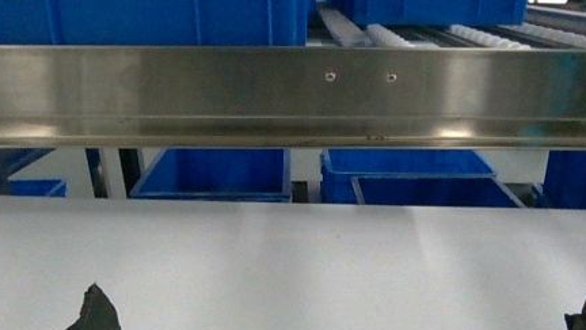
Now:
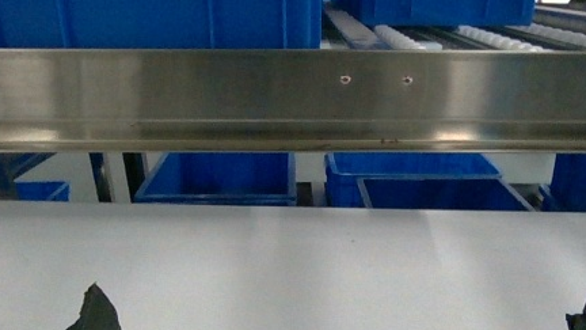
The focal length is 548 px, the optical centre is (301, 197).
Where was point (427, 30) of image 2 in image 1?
[420, 29]
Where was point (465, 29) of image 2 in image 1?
[457, 28]
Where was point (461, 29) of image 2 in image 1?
[453, 28]
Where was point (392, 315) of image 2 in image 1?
[377, 309]
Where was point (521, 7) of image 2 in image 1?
[513, 7]
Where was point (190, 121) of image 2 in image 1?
[179, 118]
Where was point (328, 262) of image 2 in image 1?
[315, 257]
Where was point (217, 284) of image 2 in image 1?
[205, 278]
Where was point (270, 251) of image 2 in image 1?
[258, 247]
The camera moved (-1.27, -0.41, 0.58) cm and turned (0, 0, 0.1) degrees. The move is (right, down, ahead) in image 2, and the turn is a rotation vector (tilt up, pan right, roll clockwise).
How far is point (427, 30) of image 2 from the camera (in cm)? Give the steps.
Match in image 1: (420, 29)
Lens distortion: small
With the camera's turn undone = (420, 29) rotated by (0, 0, -0.1) degrees = (420, 29)
Shift in x = 420 - 427 = -7 px, too small to triangulate
Estimated depth ≈ 100.6 cm
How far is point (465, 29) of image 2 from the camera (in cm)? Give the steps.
Match in image 1: (457, 28)
Lens distortion: small
With the camera's turn undone = (457, 28) rotated by (0, 0, -0.1) degrees = (457, 28)
Shift in x = 457 - 465 = -8 px, too small to triangulate
Estimated depth ≈ 96.5 cm
